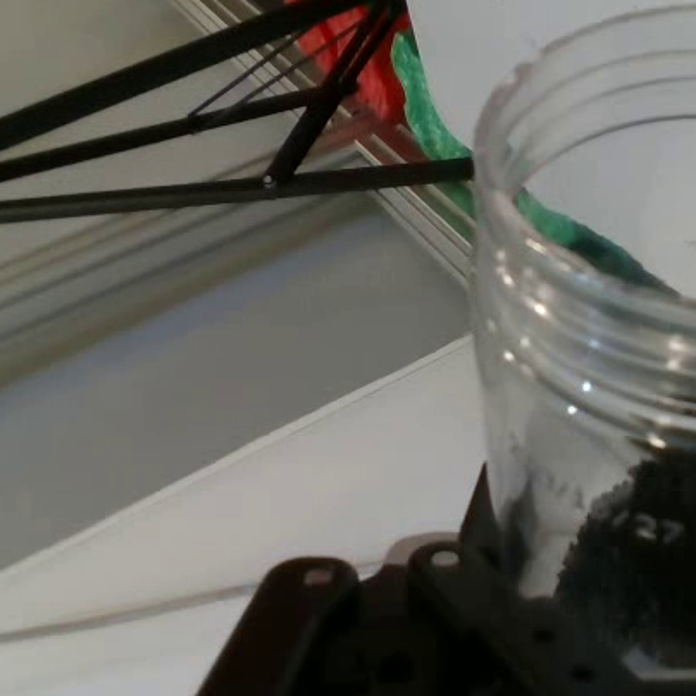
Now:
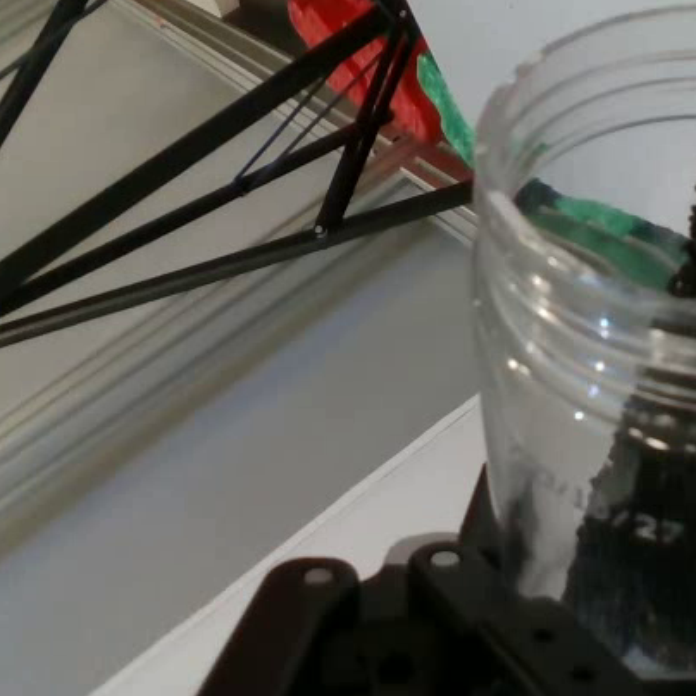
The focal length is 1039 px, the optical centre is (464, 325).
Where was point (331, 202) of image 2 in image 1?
[284, 158]
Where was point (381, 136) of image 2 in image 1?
[342, 107]
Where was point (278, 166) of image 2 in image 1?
[233, 112]
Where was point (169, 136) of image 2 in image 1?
[123, 63]
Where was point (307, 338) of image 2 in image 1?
[229, 289]
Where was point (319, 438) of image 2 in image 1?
[224, 388]
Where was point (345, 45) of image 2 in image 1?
[323, 7]
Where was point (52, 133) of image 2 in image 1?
[2, 35]
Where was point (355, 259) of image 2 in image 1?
[293, 220]
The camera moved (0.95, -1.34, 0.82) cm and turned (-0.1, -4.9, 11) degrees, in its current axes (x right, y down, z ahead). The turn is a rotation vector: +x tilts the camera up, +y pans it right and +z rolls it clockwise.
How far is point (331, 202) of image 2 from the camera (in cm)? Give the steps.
In image 1: (284, 158)
Lens distortion: small
Corrected for the turn = (284, 158) rotated by (0.1, 4.9, -11) degrees = (346, 187)
Disparity in x = 346 − 331 = 15 px
Pixels from centre = 346 − 464 = -118 px
Depth = (focal length × move right − pixels from centre × move ahead) / disparity = (1039 × 0.95 − (-118) × 0.82) / 15 = (987.05 − (-96.76)) / 15 = 1083.81 / 15 = 72.3 cm
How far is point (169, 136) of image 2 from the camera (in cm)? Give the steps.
In image 1: (123, 63)
Lens distortion: small
Corrected for the turn = (123, 63) rotated by (0.1, 4.9, -11) degrees = (176, 128)
Disparity in y = 128 − 136 = -8 px, too small to triangulate
Depth ≈ 150.6 cm
